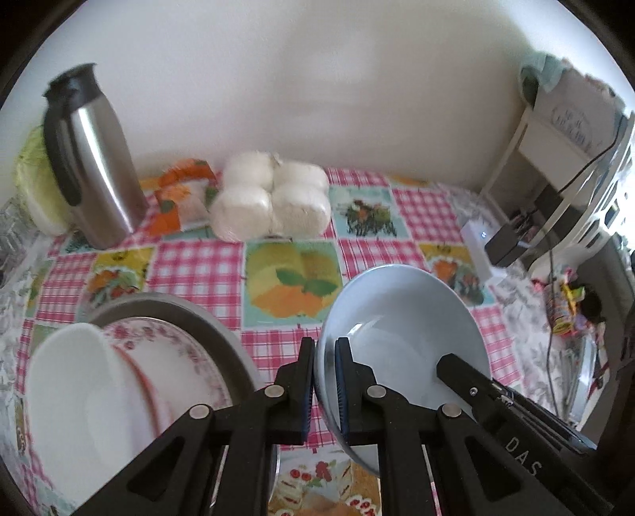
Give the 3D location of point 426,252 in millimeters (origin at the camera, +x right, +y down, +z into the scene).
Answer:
(155, -41, 338)

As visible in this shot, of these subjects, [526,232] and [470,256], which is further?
[470,256]

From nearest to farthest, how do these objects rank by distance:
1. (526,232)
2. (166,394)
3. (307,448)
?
(166,394), (307,448), (526,232)

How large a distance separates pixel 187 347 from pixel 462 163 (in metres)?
0.634

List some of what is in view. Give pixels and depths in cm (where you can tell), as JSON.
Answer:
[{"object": "floral plate", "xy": [167, 349], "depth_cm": 17.6}, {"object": "orange packet", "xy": [179, 195], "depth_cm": 27.0}, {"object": "grey metal plate", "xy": [191, 318], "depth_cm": 17.8}, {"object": "steel thermos jug", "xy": [91, 159]}, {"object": "pale blue bowl", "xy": [401, 318], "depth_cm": 15.0}]

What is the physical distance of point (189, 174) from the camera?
30.7 cm

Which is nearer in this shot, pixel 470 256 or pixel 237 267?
pixel 237 267

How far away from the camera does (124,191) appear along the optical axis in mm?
238

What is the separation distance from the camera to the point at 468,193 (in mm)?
476

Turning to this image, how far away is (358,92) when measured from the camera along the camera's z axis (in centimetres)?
32.7

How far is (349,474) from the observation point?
0.568ft

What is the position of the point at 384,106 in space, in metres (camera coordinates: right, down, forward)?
(0.115, -0.317, 0.353)

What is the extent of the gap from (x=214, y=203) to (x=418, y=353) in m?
0.250

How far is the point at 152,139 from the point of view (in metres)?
0.311

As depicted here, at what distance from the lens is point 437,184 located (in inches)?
18.08

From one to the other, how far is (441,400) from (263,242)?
0.258m

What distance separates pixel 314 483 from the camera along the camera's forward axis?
0.165m

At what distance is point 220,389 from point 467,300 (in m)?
0.320
